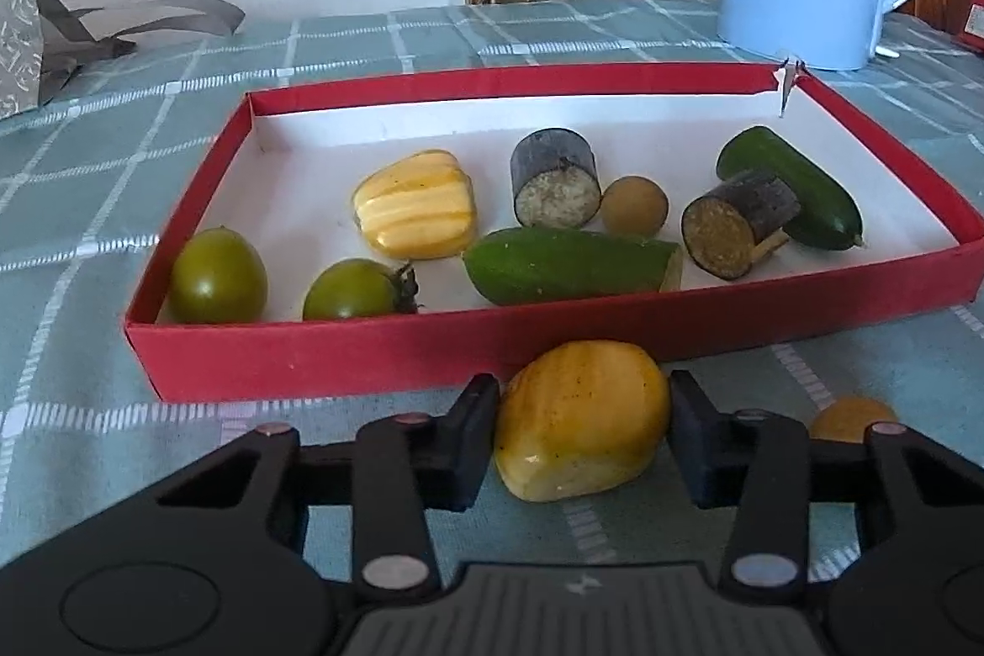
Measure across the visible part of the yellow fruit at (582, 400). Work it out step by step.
True span: about 3.7 cm
Edge pixels: (582, 341), (582, 496)
Apparent span = 496 - 341 = 155 px
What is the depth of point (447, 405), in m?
0.176
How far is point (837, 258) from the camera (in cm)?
25.1
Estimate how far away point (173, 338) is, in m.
0.148
